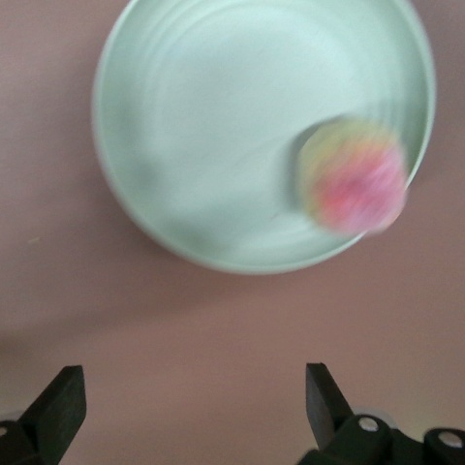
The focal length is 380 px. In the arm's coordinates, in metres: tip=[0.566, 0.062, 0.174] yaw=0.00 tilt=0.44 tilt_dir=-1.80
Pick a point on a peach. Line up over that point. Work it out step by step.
Peach: pixel (356, 174)
Spot straight below the gripper: (226, 199)
Gap right in the image ≈ 0.083 m
Gap up in the image ≈ 0.049 m
Image right, in the arm's axes = (cos(yaw), sin(yaw)) = (cos(0.00), sin(0.00)) = (1.000, 0.000)
Image up, in the arm's axes = (-sin(yaw), cos(yaw)) = (0.000, 1.000)
Move = gap right × image right + gap up × image up = 0.083 × (1.000, 0.000) + 0.049 × (0.000, 1.000) = (0.083, 0.049) m
New position = tip + move = (0.566, 0.062) + (0.083, 0.049) = (0.649, 0.111) m
Length of the move = √(0.083² + 0.049²) = 0.096 m
Lined up before the move (within 0.02 m)? 0.096 ≥ 0.02, so no
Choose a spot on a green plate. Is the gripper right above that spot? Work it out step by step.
Green plate: pixel (199, 127)
Spot straight below the gripper: (226, 199)
Gap right in the image ≈ -0.021 m
Gap up in the image ≈ 0.059 m
Image right, in the arm's axes = (cos(yaw), sin(yaw)) = (cos(0.00), sin(0.00)) = (1.000, 0.000)
Image up, in the arm's axes = (-sin(yaw), cos(yaw)) = (0.000, 1.000)
Move = gap right × image right + gap up × image up = -0.021 × (1.000, 0.000) + 0.059 × (0.000, 1.000) = (-0.021, 0.059) m
New position = tip + move = (0.566, 0.062) + (-0.021, 0.059) = (0.545, 0.121) m
Length of the move = √((-0.021)² + 0.059²) = 0.063 m
Lined up (within 0.02 m)? 0.063 ≥ 0.02, so no
